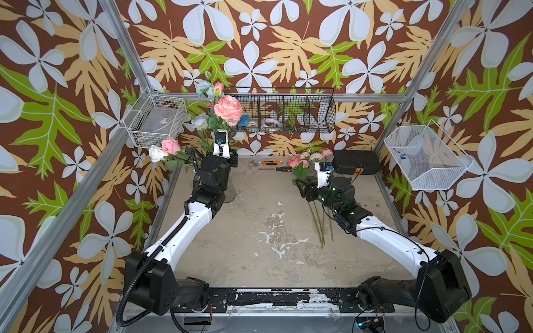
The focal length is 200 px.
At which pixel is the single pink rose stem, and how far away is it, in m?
(304, 156), 1.174 m
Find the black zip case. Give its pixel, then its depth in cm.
(341, 159), 114.2 cm
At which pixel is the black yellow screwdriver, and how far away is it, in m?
(288, 169), 1.143 m
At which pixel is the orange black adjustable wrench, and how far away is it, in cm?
(253, 163), 118.2 cm
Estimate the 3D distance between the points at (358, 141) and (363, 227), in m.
0.764
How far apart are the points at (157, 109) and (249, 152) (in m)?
0.527
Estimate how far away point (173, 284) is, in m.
0.442
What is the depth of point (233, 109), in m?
0.568
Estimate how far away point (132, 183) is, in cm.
83.8
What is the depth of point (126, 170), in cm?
80.1
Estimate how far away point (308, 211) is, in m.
1.004
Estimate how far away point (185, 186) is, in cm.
109.8
